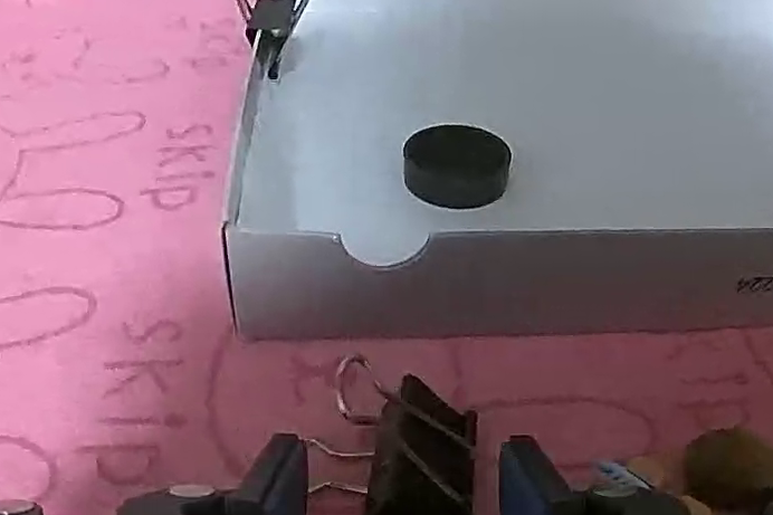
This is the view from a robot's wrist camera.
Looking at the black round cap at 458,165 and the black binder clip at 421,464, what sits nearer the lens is the black binder clip.
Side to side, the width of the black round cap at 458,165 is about 1.3 inches.
